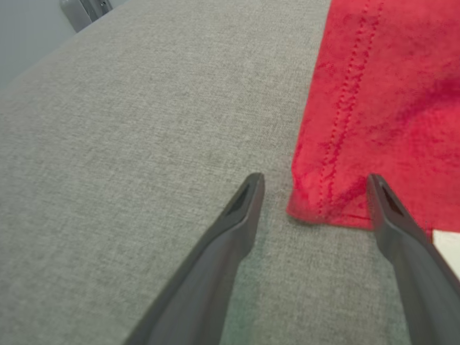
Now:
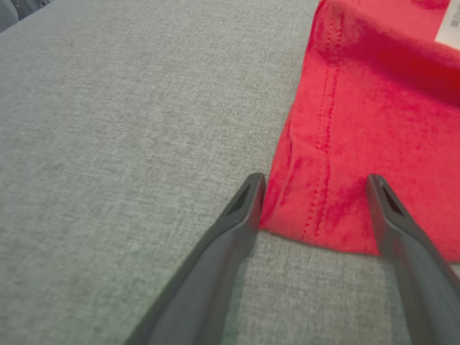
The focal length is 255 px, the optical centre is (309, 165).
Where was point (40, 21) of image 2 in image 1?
[139, 5]
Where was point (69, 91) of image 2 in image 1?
[181, 50]
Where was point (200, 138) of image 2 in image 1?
[282, 79]
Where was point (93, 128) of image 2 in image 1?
[204, 72]
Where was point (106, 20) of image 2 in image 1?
[195, 4]
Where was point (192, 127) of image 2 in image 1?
[275, 72]
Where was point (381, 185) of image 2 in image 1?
on the gripper
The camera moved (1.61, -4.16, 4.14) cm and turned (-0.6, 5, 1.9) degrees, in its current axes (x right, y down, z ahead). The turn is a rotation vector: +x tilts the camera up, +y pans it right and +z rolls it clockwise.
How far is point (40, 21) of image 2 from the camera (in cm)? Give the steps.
Match in image 1: (139, 5)
Lens distortion: too large to triangulate
Estimated depth ≈ 17.8 cm
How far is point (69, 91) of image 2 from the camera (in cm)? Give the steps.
Match in image 1: (181, 50)
Lens distortion: too large to triangulate
Estimated depth ≈ 12.5 cm
